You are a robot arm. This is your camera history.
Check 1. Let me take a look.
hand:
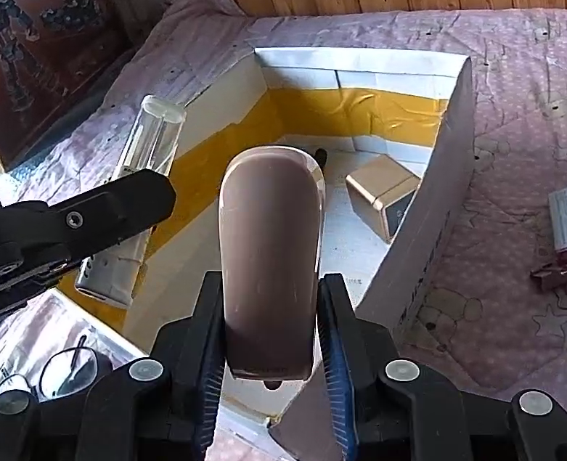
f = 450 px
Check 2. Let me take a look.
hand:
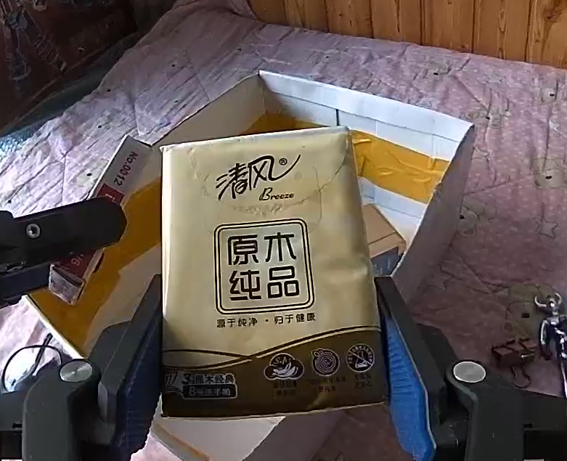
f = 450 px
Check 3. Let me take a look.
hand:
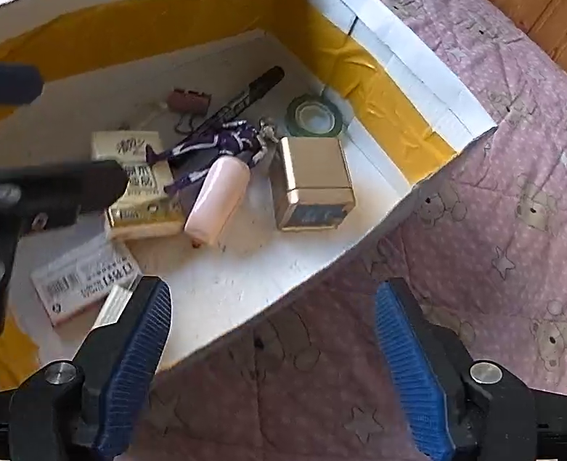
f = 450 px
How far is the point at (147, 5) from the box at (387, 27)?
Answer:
The 3D distance between the point at (147, 5) and the box at (387, 27) comes to 0.173m.
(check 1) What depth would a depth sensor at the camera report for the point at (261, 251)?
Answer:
Relative to the camera, the point at (261, 251) sits at a depth of 0.101m.
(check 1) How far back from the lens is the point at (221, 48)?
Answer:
Measured from the camera, the point at (221, 48) is 0.771m away.
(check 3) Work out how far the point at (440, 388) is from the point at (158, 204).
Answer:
Measured point to point, the point at (440, 388) and the point at (158, 204) are 0.232m apart.
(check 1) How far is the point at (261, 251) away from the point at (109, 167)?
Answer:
The point at (261, 251) and the point at (109, 167) are 0.556m apart.
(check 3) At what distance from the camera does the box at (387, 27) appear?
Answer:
The camera is separated from the box at (387, 27) by 0.279m.
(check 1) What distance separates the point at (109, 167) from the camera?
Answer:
The point at (109, 167) sits 0.594m from the camera.
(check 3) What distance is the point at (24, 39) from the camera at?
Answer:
The distance from the camera to the point at (24, 39) is 0.237m.
